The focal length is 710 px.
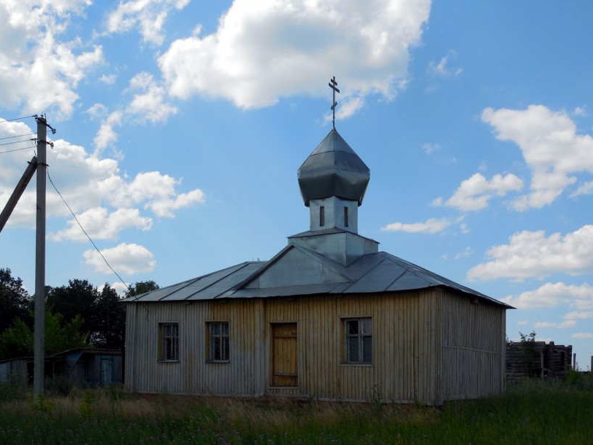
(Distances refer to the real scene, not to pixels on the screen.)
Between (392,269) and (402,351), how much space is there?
243 cm

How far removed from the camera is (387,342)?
17234mm

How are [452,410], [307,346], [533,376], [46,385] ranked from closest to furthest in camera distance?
[452,410] < [307,346] < [46,385] < [533,376]

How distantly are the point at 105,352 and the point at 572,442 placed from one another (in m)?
22.8

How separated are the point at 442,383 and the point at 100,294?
117ft

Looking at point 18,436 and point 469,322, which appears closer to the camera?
point 18,436

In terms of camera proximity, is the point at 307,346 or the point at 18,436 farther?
the point at 307,346

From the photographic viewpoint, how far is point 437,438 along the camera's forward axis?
39.8ft

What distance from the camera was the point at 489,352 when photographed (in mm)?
20156

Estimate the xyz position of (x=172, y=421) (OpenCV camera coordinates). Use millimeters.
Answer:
(-2526, 4062, 14578)

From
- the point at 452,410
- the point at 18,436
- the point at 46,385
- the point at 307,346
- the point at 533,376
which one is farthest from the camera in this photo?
the point at 533,376

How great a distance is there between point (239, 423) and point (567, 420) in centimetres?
665

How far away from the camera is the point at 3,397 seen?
19.6m

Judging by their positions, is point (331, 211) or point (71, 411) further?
point (331, 211)

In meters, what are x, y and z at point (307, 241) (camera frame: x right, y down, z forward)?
(0.31, 0.57, 21.08)

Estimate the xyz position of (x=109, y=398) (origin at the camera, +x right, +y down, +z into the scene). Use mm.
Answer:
(-4791, 4530, 18344)

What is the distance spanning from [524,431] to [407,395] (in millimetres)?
4240

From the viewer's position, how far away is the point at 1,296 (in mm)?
47188

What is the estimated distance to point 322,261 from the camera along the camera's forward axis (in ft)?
62.6

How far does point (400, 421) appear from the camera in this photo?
45.3 feet

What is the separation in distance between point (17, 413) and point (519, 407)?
11.1 metres

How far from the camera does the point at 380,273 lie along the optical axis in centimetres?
1845

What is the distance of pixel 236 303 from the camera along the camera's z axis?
65.5 ft
